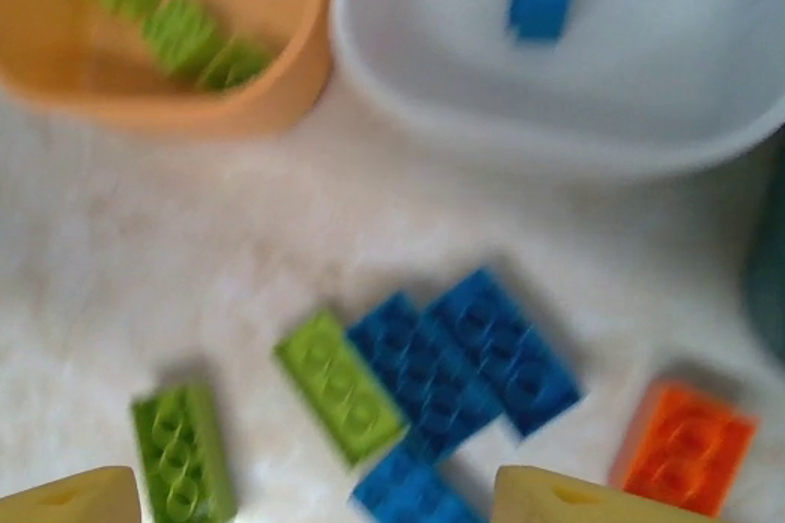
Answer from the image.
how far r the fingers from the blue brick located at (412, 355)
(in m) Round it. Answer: 0.15 m.
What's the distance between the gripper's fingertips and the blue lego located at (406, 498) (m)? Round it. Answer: 0.16 m.
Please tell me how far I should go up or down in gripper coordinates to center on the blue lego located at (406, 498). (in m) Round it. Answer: Down by 0.11 m.
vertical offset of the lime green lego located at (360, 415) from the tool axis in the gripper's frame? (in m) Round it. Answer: Down by 0.09 m.
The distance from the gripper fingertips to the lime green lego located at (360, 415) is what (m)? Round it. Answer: 0.16 m.
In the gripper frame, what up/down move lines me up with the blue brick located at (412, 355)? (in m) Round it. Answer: Down by 0.06 m.
